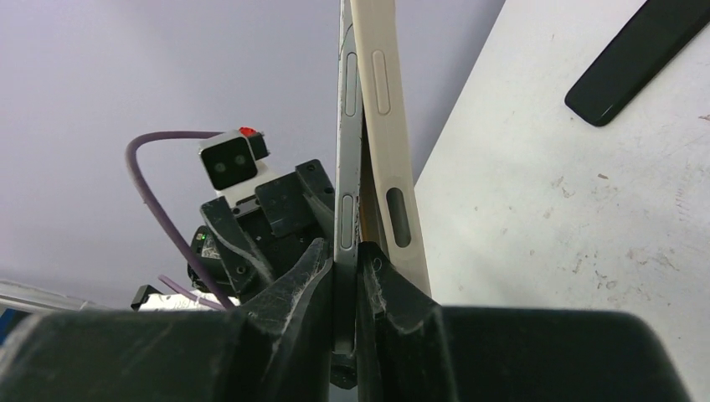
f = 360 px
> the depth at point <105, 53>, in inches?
24.5 inches.
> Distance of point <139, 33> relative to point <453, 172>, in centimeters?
59.8 centimeters.
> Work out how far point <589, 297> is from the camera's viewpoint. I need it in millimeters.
339 millimeters.
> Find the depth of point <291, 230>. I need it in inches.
11.4 inches.
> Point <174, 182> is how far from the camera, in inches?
28.1 inches.
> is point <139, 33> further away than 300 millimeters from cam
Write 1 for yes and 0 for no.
1
